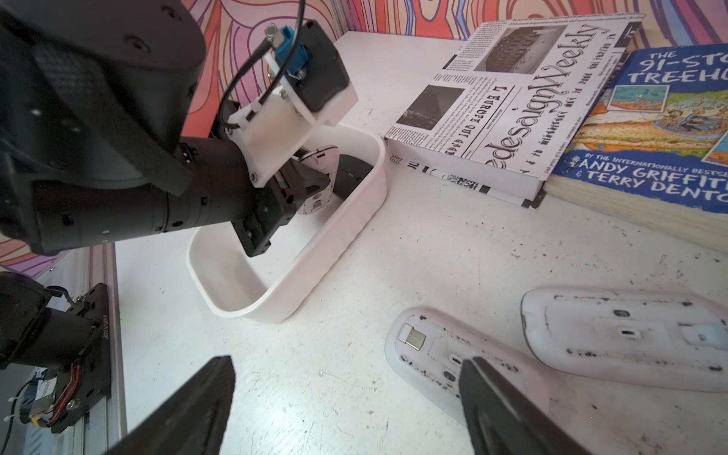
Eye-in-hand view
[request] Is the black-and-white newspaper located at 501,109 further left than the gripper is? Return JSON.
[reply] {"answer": false}
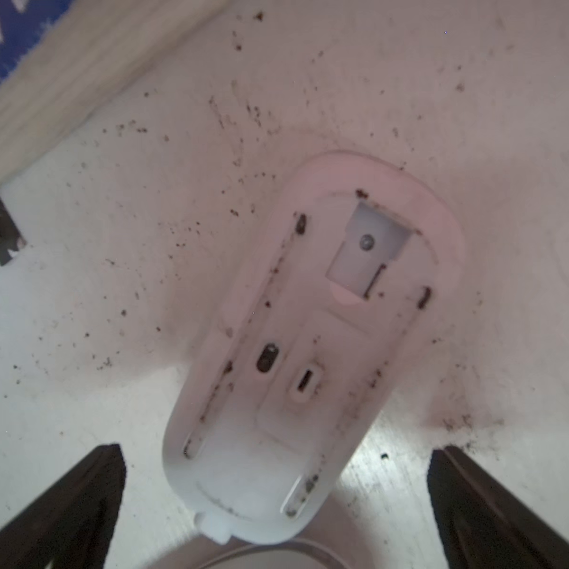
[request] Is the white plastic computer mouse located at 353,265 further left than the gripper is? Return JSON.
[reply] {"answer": false}
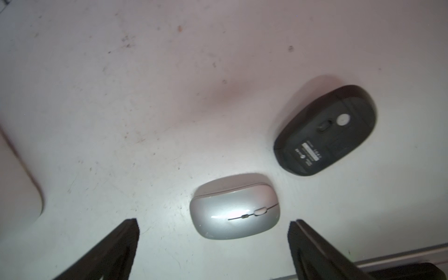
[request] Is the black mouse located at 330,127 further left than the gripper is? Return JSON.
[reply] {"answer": false}
